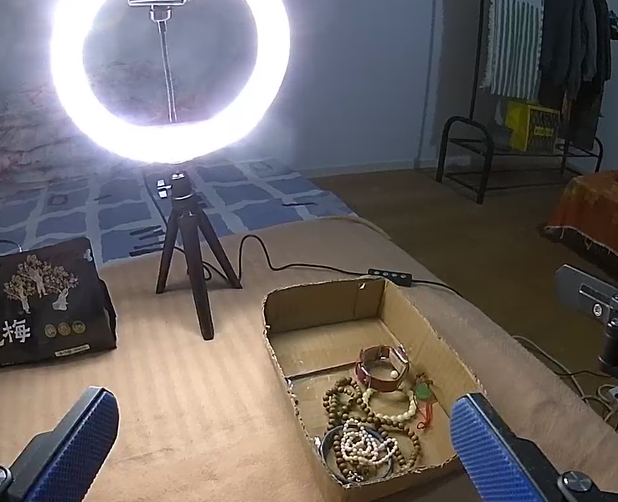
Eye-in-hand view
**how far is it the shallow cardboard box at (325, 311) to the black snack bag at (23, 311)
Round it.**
It's about 38 centimetres.

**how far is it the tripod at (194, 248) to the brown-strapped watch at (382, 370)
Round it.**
It's about 27 centimetres.

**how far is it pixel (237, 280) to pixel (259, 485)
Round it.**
It's about 33 centimetres.

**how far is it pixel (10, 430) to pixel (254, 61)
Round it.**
It's about 49 centimetres.

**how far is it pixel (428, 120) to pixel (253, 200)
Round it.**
It's about 166 centimetres.

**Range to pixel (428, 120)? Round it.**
Depth: 221 centimetres.

